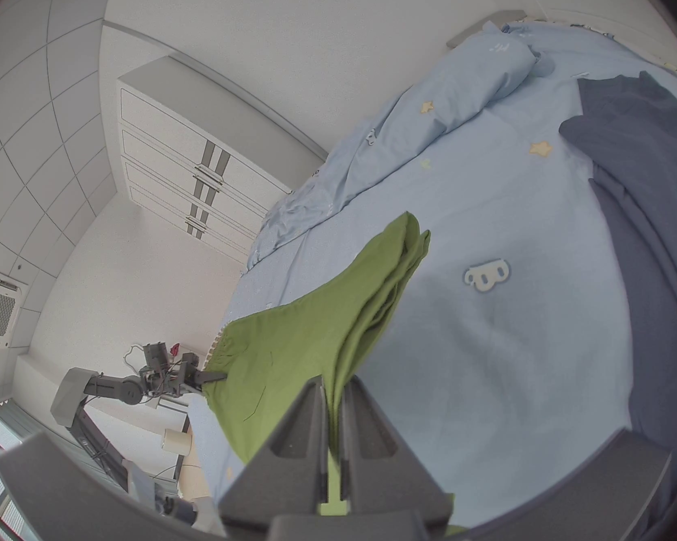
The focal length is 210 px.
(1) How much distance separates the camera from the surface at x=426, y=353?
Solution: Its depth is about 212 millimetres.
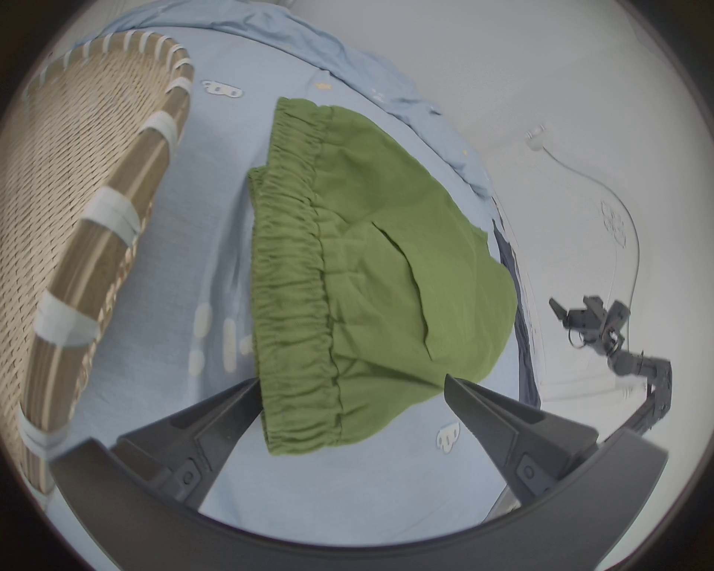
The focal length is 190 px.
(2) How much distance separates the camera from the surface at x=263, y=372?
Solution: Its depth is about 67 millimetres.
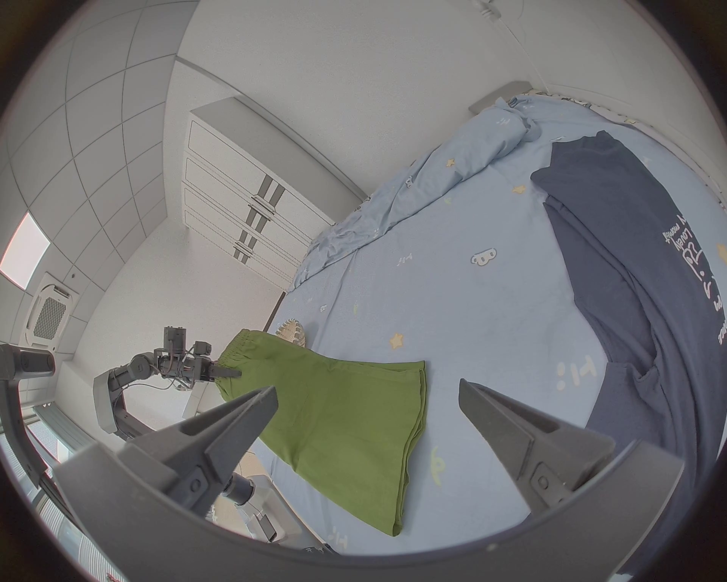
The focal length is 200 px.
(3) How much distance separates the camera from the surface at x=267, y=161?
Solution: Its depth is about 1193 millimetres.
